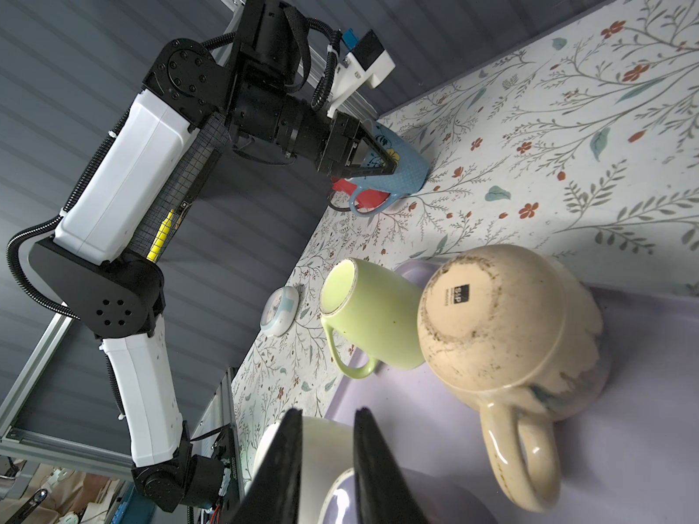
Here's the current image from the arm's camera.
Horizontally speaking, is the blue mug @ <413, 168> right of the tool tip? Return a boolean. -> True
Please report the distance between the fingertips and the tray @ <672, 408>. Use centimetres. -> 18.5
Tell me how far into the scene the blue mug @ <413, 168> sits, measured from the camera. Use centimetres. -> 41.1
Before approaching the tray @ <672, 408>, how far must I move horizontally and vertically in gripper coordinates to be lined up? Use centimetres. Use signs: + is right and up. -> (17.6, -4.4)
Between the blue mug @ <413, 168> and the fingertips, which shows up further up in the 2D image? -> The blue mug @ <413, 168>
